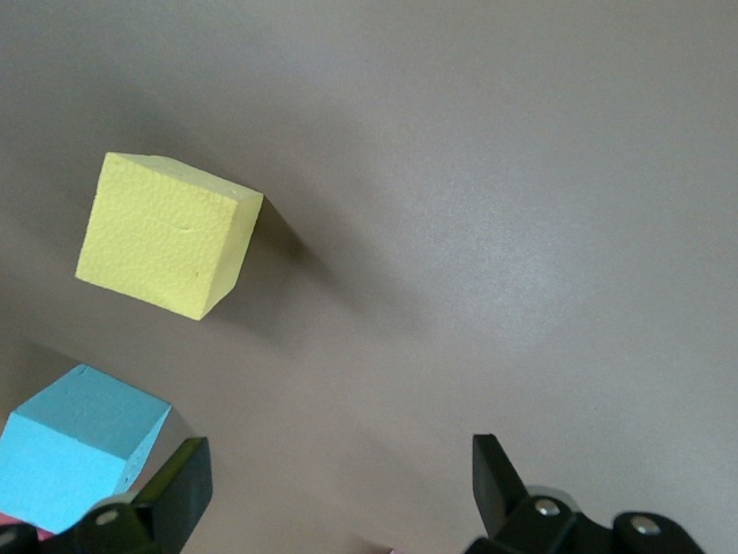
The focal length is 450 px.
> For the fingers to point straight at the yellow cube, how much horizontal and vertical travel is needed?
left: 8.0 cm; up: 7.8 cm
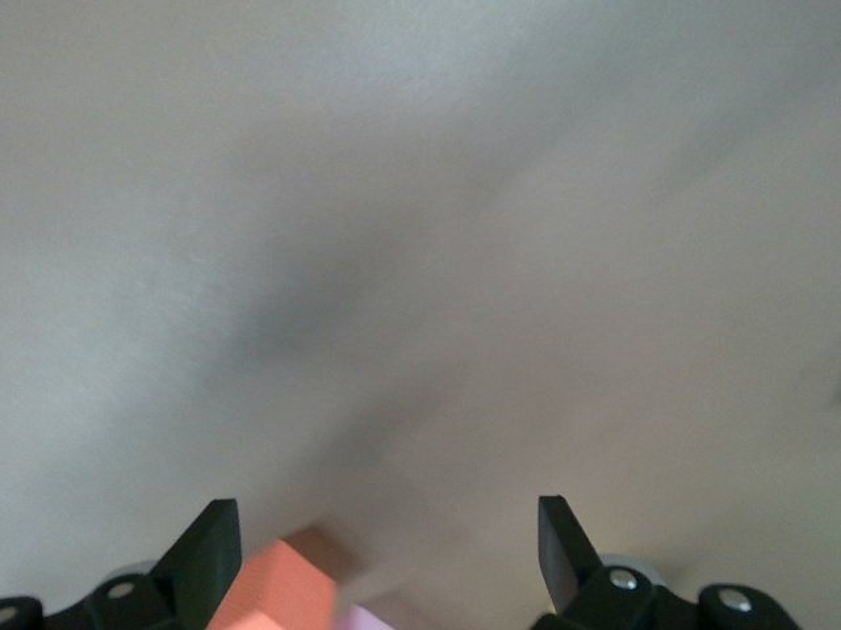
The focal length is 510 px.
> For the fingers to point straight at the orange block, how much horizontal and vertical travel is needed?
left: 8.7 cm; down: 14.9 cm
